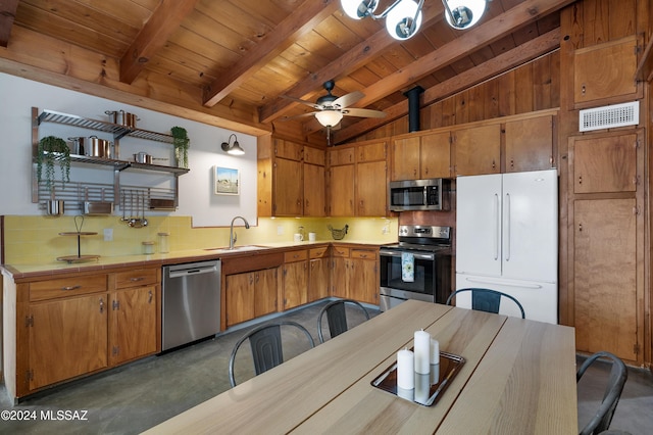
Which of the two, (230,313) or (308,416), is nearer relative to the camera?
(308,416)

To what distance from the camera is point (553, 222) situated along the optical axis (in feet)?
9.91

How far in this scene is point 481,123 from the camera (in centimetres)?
378

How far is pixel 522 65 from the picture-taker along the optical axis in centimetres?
387

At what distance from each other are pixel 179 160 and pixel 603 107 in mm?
4217

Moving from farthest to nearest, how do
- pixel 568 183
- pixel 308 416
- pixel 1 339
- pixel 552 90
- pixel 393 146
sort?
pixel 393 146
pixel 552 90
pixel 568 183
pixel 1 339
pixel 308 416

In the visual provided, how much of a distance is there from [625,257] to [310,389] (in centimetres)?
320

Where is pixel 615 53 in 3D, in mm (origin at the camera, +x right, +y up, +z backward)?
(2590, 1466, -2898)

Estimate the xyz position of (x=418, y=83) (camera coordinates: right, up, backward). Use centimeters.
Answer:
(123, 179, -431)

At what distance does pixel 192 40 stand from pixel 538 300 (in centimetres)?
400

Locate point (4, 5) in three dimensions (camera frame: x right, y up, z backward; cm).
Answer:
(-212, 140, -213)

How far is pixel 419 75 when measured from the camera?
374 cm

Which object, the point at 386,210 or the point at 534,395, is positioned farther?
the point at 386,210

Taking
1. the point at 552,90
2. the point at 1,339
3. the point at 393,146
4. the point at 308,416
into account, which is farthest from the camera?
the point at 393,146

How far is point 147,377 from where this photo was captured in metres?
2.64

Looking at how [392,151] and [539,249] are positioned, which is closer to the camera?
[539,249]

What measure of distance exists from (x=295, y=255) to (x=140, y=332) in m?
1.99

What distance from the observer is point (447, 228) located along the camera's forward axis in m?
4.29

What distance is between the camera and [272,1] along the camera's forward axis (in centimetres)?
260

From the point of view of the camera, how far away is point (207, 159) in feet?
13.2

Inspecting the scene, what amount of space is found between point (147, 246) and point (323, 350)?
262 cm

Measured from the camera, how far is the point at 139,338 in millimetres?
2811

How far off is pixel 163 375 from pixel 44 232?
62.5 inches
